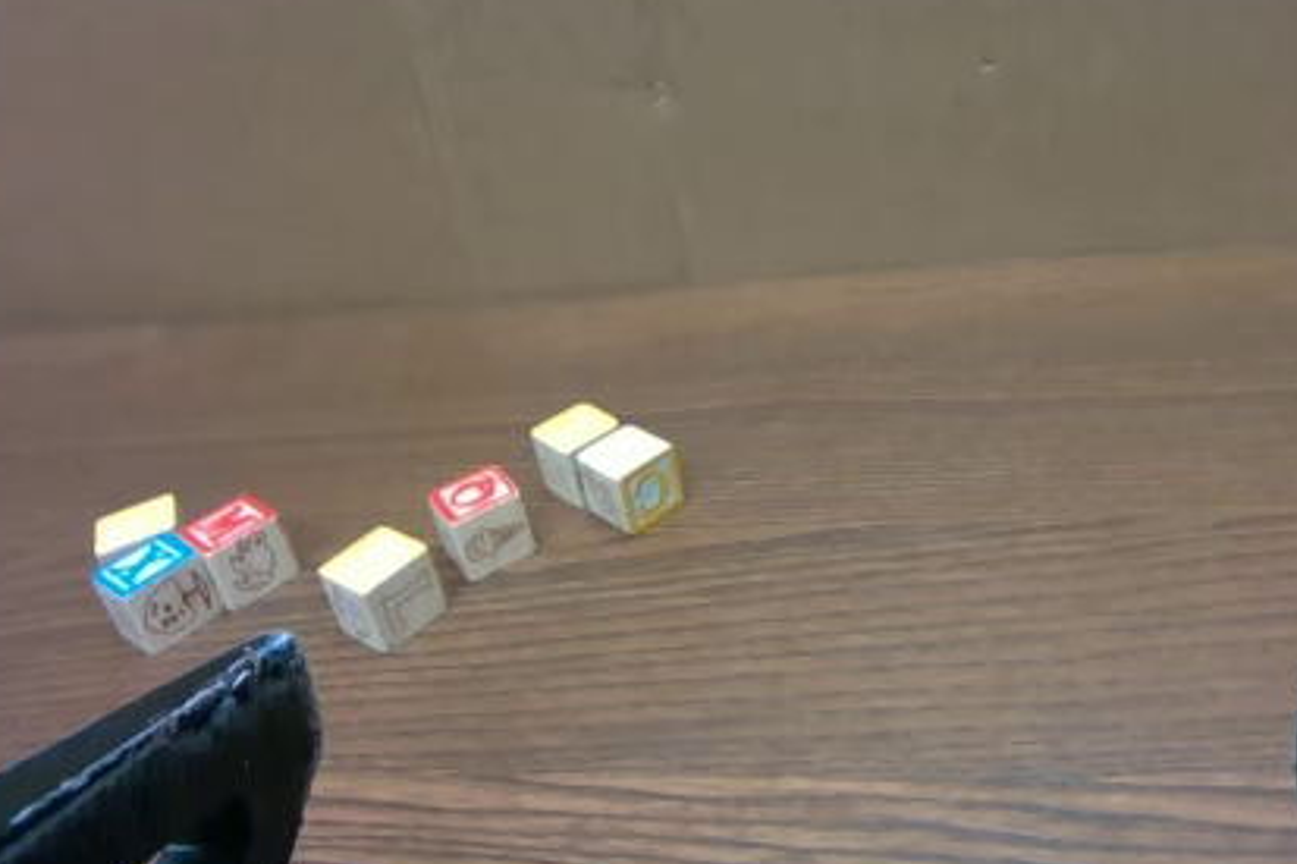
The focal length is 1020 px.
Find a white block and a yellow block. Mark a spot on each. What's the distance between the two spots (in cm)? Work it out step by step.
White block: at (478, 504), depth: about 40.7 cm
Yellow block: at (381, 554), depth: about 38.4 cm
Gap across the image: about 3.3 cm
Depth gap = 40.7 - 38.4 = 2.3 cm
Straight-line distance = sqrt(gap across the image^2 + depth gap^2) = sqrt(3.3^2 + 2.3^2) = 4.0 cm
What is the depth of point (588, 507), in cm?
44.3
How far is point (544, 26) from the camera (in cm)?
59.7
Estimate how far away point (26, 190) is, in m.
0.70
